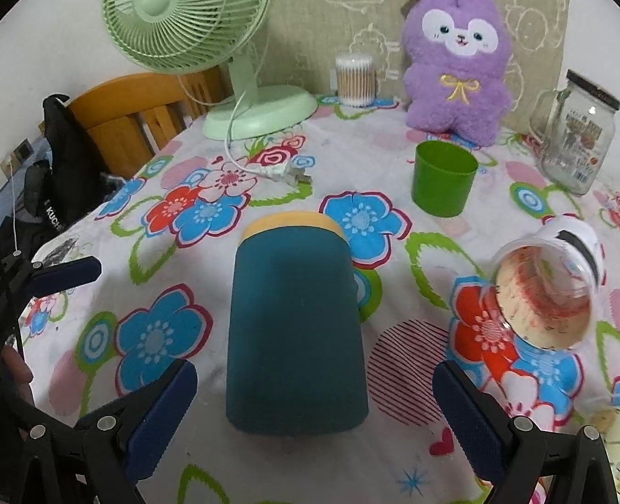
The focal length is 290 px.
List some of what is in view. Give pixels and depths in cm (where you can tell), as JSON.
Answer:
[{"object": "green cup", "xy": [443, 178], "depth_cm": 19.1}, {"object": "teal cup", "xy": [295, 330], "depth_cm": 11.4}, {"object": "tipped clear cup", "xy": [547, 289]}]

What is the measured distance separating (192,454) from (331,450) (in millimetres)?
81

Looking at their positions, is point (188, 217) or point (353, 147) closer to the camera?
point (188, 217)

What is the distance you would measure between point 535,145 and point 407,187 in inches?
10.70

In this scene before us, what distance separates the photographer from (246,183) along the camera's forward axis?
0.911 feet

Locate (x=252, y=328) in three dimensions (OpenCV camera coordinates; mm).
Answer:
(-26, 33, 121)

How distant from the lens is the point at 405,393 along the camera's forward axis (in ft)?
0.446

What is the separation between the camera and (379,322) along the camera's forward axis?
166 millimetres

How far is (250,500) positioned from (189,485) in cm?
3.8

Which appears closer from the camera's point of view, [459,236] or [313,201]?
[459,236]

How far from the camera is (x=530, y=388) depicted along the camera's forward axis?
12.0 centimetres

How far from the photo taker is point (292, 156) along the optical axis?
300 mm

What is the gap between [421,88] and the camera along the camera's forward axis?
11.06 inches

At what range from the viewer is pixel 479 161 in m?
0.270

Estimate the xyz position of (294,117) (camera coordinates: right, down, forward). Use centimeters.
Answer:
(-2.1, -18.2, 35.4)

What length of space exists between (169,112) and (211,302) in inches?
21.24

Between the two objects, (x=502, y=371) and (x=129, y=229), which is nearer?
(x=502, y=371)

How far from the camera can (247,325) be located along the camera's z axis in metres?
0.123
